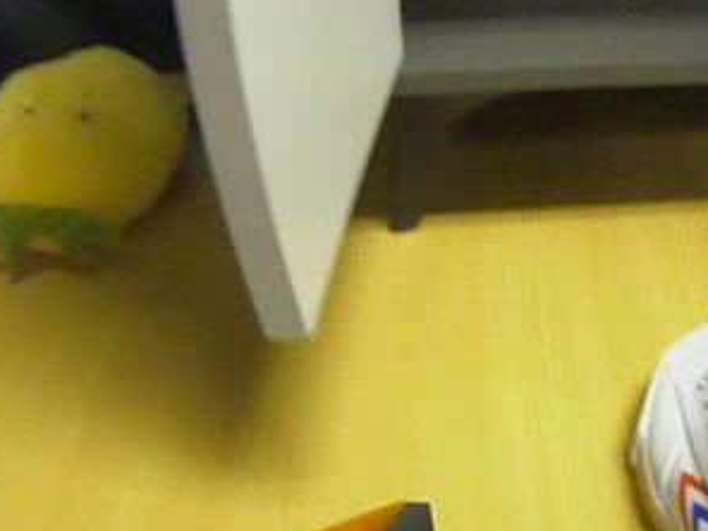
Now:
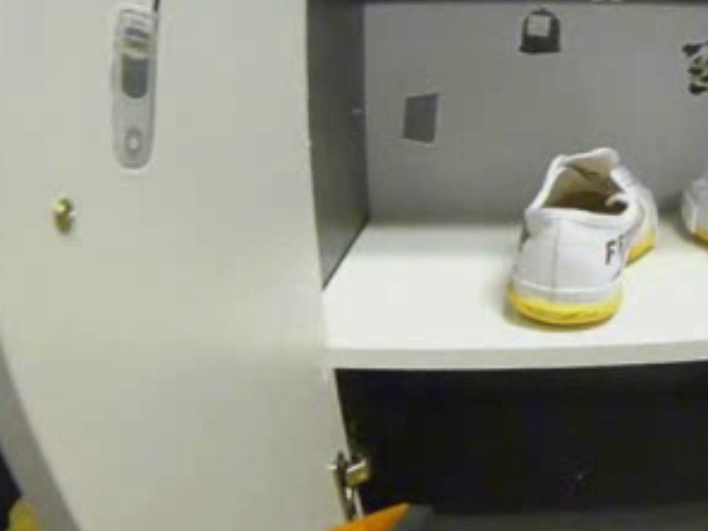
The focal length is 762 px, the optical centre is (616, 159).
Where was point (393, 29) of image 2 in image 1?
out of view
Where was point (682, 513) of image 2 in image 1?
out of view
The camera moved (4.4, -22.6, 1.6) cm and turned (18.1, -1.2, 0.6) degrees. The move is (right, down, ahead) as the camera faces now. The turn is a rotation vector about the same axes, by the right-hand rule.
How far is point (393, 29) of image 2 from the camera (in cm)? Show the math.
Match in image 1: out of view, so can't triangulate
Estimated depth ~ 62.5 cm
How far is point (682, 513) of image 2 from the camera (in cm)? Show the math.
Match in image 1: out of view, so can't triangulate
Estimated depth ~ 48.5 cm
